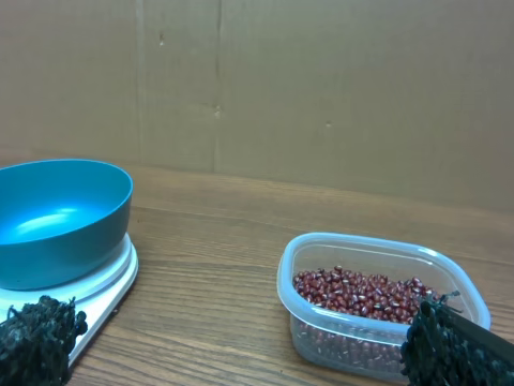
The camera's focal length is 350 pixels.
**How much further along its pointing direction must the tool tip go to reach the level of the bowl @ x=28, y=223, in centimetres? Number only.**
25.3

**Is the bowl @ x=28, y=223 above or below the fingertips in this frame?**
above

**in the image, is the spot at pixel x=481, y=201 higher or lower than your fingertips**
higher

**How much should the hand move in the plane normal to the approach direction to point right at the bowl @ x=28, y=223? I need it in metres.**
0.238 left, 0.117 down

